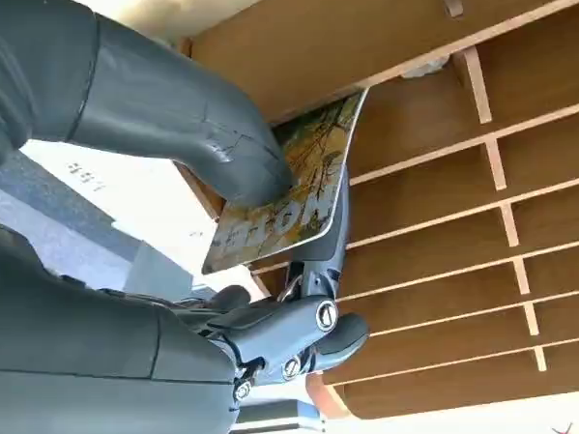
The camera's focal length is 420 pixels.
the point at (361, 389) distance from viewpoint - 24 centimeters.
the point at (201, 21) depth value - 18 centimeters.
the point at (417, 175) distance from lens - 16 centimeters.
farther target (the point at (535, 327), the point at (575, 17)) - The point at (535, 327).
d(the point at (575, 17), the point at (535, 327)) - 13 centimeters.
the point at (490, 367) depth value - 22 centimeters.
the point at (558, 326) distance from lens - 20 centimeters.
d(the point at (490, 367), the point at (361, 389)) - 7 centimeters.
